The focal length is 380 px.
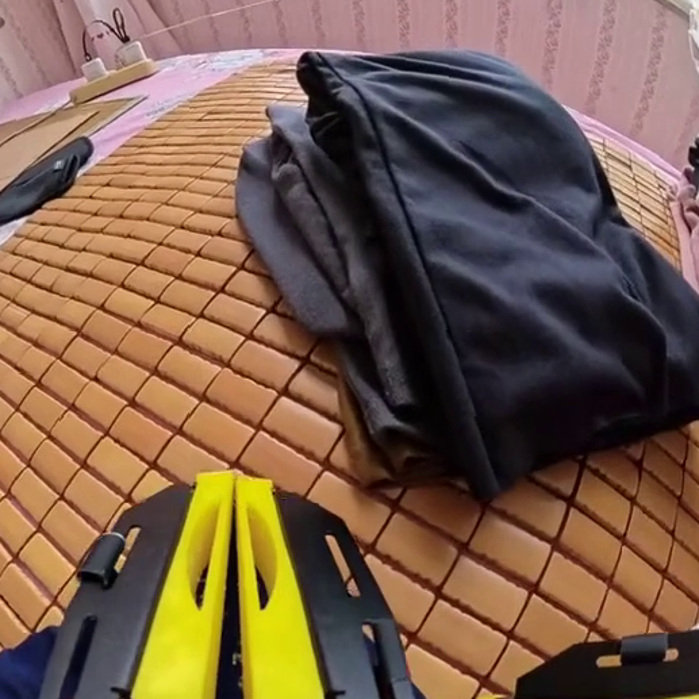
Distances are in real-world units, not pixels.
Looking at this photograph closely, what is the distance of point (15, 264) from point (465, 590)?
1.748 feet

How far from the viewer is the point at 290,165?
0.959 feet

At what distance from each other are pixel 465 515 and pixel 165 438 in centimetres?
18.7

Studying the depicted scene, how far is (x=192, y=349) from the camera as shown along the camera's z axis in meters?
0.258

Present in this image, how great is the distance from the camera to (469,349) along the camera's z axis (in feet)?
0.606

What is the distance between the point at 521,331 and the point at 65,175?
0.570 meters

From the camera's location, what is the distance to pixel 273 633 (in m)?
0.059

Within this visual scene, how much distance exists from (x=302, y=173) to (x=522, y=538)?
0.281 m

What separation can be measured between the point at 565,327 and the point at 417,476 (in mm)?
111

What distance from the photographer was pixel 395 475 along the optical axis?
7.77 inches

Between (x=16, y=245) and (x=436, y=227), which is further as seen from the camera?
(x=16, y=245)

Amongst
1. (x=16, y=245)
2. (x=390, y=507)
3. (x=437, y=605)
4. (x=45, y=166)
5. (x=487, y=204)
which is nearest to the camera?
(x=437, y=605)

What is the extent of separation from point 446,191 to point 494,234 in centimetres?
3.8

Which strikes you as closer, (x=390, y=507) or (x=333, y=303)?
(x=390, y=507)

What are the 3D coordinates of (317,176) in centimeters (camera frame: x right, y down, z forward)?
(-1.7, -12.6, 27.3)

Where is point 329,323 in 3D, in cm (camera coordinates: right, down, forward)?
(-1.2, -1.6, 23.5)

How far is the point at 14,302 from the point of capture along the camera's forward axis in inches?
11.90

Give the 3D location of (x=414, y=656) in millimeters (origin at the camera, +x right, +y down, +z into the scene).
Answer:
(43, 146, 150)

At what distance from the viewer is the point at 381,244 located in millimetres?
219

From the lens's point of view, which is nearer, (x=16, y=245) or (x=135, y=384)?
(x=135, y=384)

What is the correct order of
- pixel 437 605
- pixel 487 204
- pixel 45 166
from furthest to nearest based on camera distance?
1. pixel 45 166
2. pixel 487 204
3. pixel 437 605

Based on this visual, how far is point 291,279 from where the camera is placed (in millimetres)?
264

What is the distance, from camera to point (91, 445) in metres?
0.209
